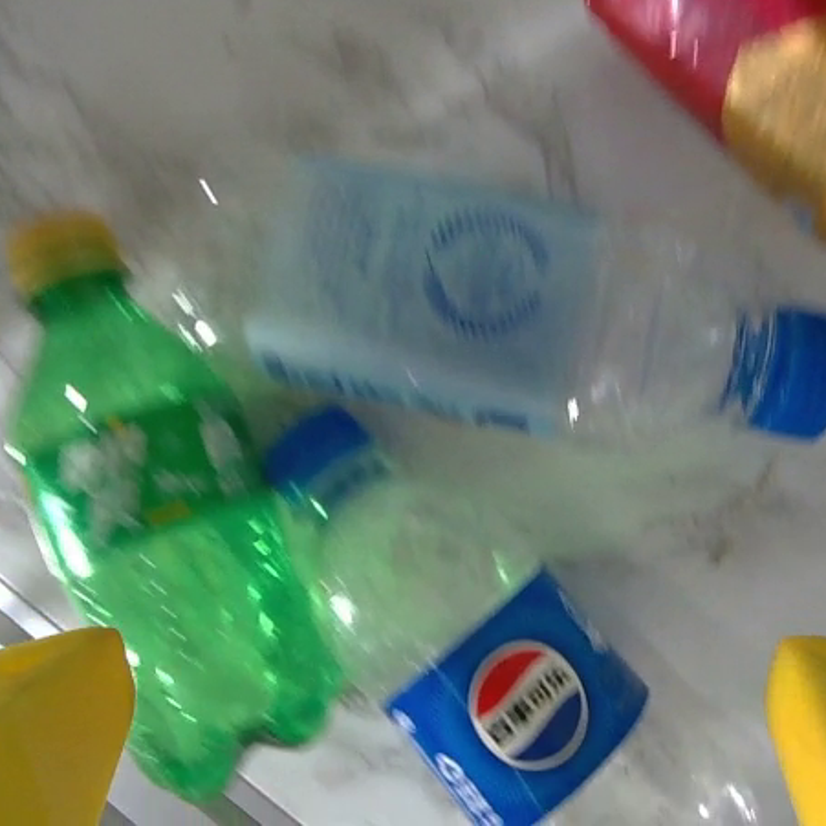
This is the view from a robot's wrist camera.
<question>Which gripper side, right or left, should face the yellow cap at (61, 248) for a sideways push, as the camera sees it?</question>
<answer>left</answer>
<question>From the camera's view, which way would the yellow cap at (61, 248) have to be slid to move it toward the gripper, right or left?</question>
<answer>right</answer>
